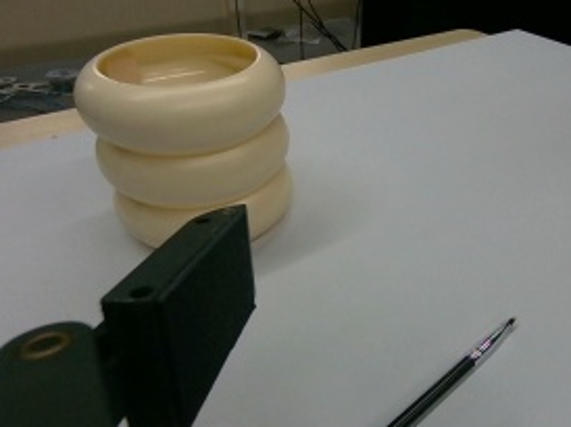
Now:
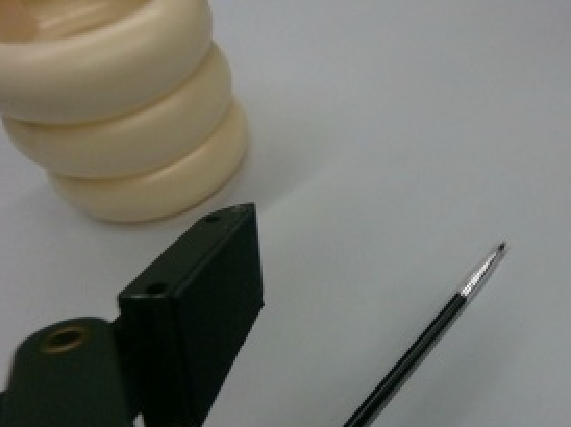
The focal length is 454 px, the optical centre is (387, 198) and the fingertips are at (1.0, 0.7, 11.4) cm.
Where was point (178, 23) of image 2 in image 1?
[256, 92]
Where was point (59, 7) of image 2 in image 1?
[165, 69]
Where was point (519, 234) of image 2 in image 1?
[530, 311]
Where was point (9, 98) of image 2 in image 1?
[113, 124]
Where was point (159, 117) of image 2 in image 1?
[224, 163]
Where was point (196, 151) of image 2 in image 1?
[245, 199]
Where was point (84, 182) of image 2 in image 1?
[144, 207]
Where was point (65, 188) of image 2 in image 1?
[126, 211]
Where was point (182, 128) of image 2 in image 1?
[240, 176]
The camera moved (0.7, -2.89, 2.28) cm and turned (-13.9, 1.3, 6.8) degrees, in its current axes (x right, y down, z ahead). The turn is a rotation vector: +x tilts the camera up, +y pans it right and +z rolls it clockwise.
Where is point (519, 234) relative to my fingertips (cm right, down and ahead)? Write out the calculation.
In image 1: (530, 311)
Lens distortion: small
Without the rotation = (530, 311) rotated by (13.9, -1.3, -6.8) degrees = (521, 182)
Shift in y = 182 - 234 = -52 px
Pixels from centre = 182 - 198 = -16 px
Depth = (focal length * move down - pixels from centre * move ahead) / shift = (454 * (-2.89) - (-16) * 2.28) / (-52) = (-1312.06 - (-36.48)) / (-52) = -1275.58 / (-52) = 24.5 cm
Right of the camera = (x - centre x) * depth / focal length = (519 - 387) * 24.5 / 454 = 7.1 cm
Down from the camera = (y - centre y) * depth / focal length = (234 - 198) * 24.5 / 454 = 1.9 cm
Offset = (right, down, depth) - fingertips = (7.1, 1.9, 24.5) - (1.0, 0.7, 11.4) = (6.1, 1.2, 13.1) cm
Between the fingers? no
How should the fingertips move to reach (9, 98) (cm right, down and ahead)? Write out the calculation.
In image 1: (113, 124)
Lens distortion: small
Without the rotation = (113, 124) rotated by (13.9, -1.3, -6.8) degrees = (66, 40)
Shift in y = 40 - 98 = -58 px
Pixels from centre = 40 - 198 = -158 px
Depth = (focal length * move down - pixels from centre * move ahead) / shift = (454 * (-2.89) - (-158) * 2.28) / (-58) = (-1312.06 - (-360.24)) / (-58) = -951.82 / (-58) = 16.4 cm
Right of the camera = (x - centre x) * depth / focal length = (9 - 387) * 16.4 / 454 = -13.7 cm
Down from the camera = (y - centre y) * depth / focal length = (98 - 198) * 16.4 / 454 = -3.6 cm
Offset = (right, down, depth) - fingertips = (-13.7, -3.6, 16.4) - (1.0, 0.7, 11.4) = (-14.7, -4.3, 5.0) cm
Between the fingers? no
